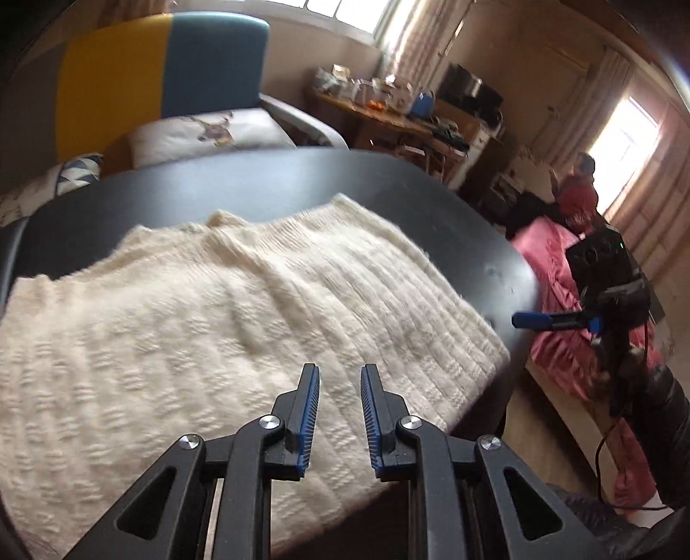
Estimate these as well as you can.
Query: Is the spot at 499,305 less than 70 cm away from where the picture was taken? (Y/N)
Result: Y
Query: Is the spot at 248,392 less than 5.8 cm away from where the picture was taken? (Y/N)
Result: N
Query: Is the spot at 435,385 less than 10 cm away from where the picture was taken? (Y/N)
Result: N
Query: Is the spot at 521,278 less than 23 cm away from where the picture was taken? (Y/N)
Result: N
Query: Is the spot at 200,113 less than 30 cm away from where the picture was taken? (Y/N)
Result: N
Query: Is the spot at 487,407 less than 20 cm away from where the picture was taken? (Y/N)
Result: N
